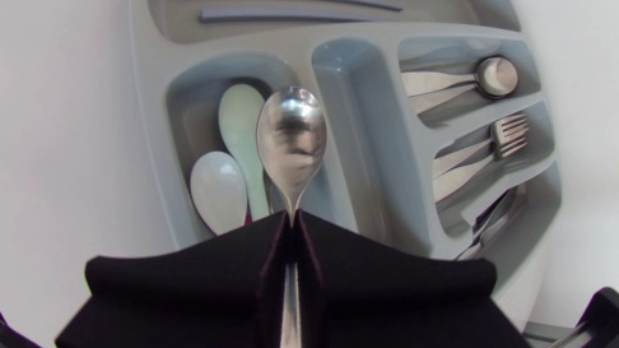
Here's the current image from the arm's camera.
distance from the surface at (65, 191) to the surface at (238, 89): 105 mm
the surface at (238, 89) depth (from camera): 130 mm
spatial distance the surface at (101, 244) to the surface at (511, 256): 296 mm
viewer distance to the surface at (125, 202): 122 mm
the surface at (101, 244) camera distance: 115 mm
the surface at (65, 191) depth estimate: 107 mm
